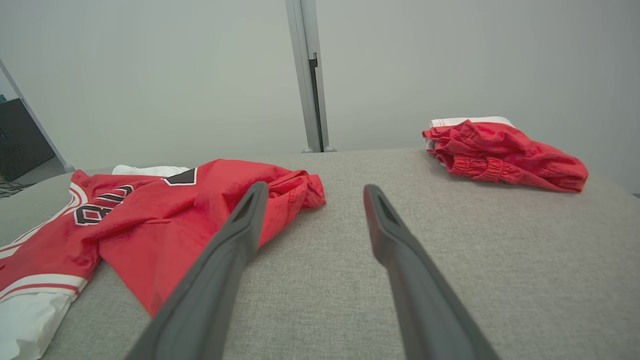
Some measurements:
I need the width of the red garment located at [485, 150]. In centimetres, please. Round it. 6
Give me the depth of the red garment located at [485, 150]. In centimetres, please. Round it. 27
